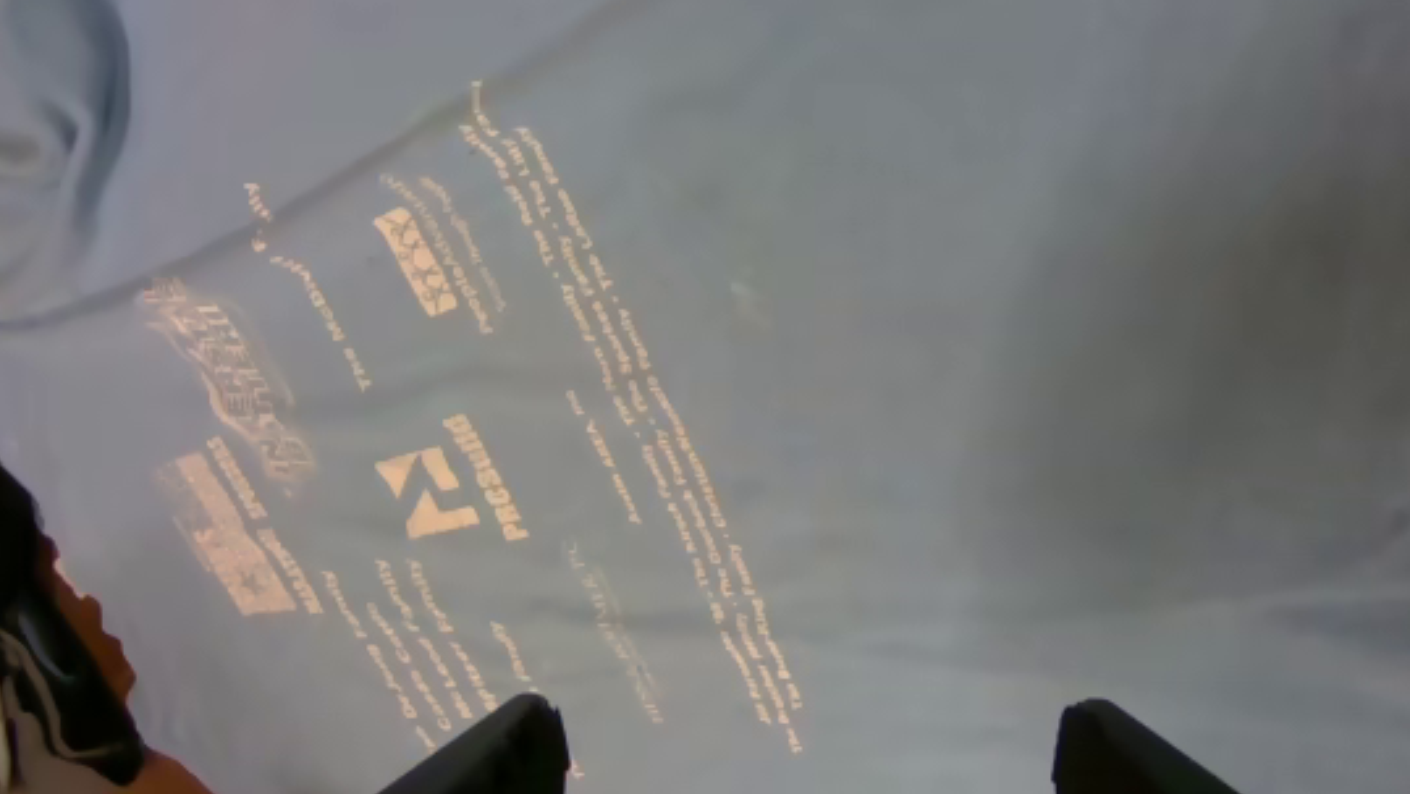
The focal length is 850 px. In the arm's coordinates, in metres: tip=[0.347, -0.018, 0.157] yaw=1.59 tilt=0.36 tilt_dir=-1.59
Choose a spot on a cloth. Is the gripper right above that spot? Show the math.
Cloth: at (957, 347)
Where the gripper would land: (1022, 333)
Gap right in the image ≈ -0.018 m
Gap up in the image ≈ -0.006 m
Image right, in the arm's axes = (cos(yaw), sin(yaw)) = (cos(1.59), sin(1.59)) = (-0.019, 1.000)
Image up, in the arm's axes = (-sin(yaw), cos(yaw)) = (-1.000, -0.019)
Move = gap right × image right + gap up × image up = -0.018 × (-0.019, 1.000) + (-0.006) × (-1.000, -0.019) = (0.006, -0.018) m
New position = tip + move = (0.347, -0.018) + (0.006, -0.018) = (0.353, -0.036) m
Length of the move = √(0.006² + (-0.018)²) = 0.019 m
Lined up (within 0.02 m)? 0.019 < 0.02, so yes
